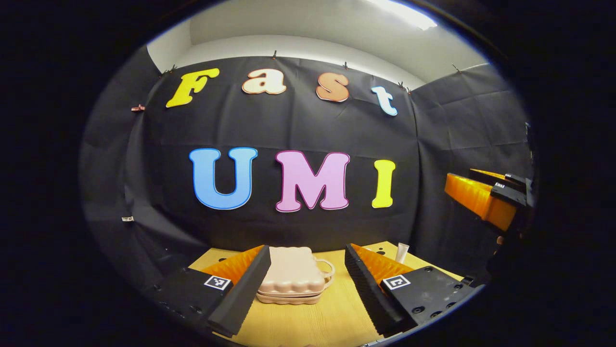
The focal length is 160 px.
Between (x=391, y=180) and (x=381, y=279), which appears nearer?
(x=381, y=279)

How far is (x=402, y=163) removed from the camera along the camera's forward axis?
0.908m

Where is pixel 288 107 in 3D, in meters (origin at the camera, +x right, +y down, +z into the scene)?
(-0.118, -0.395, 0.713)

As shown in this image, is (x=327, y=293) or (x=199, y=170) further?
(x=199, y=170)

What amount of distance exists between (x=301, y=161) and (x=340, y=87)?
62.1cm

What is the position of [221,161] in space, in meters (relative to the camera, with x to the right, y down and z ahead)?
(-0.403, -0.076, 0.617)

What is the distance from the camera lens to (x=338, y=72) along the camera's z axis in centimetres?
84.9

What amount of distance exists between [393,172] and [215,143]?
1.001 m

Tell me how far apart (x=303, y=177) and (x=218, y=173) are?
39.7 cm

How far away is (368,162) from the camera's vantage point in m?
0.825

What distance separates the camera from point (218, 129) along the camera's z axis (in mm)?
606

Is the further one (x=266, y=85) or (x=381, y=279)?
(x=266, y=85)

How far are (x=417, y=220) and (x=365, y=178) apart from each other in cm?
63.7

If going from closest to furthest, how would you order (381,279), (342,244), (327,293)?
(381,279), (327,293), (342,244)

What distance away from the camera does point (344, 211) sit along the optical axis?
0.793 metres

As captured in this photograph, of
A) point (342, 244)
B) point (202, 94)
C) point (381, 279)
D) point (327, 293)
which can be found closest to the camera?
point (381, 279)

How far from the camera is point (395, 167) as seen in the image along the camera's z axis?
34.81 inches

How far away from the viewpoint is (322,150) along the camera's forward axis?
75.3cm

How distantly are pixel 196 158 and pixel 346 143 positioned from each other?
2.489ft

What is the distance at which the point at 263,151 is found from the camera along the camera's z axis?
671 millimetres

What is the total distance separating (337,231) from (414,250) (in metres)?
0.739

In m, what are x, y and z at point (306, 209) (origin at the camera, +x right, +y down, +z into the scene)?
(-0.022, 0.182, 0.742)

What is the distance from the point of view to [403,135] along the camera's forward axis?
3.104ft
